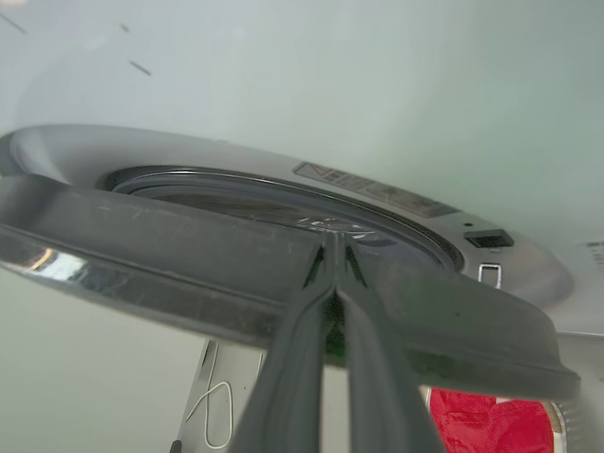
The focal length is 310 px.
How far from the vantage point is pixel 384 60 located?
0.071 metres

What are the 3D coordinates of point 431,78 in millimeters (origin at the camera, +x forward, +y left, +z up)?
(71, -31, 35)

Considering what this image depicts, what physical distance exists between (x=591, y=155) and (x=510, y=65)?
4.3cm

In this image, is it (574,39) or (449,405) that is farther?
(449,405)

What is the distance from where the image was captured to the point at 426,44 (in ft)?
0.212

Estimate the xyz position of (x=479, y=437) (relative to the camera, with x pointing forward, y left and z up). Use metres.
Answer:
(0.461, -0.278, -0.334)

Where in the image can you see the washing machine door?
[150, 251]

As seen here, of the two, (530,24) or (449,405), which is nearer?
(530,24)

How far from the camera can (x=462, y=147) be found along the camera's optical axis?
0.092 meters

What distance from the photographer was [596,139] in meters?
0.073

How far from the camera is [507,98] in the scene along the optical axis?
0.229 feet

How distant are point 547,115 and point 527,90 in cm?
1.1

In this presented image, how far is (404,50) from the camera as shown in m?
0.068

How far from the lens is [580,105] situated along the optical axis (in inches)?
2.57

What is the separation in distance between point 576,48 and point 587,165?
4.6 cm

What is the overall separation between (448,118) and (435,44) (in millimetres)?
23

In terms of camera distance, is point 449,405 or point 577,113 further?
point 449,405

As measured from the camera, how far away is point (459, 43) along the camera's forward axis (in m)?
0.061
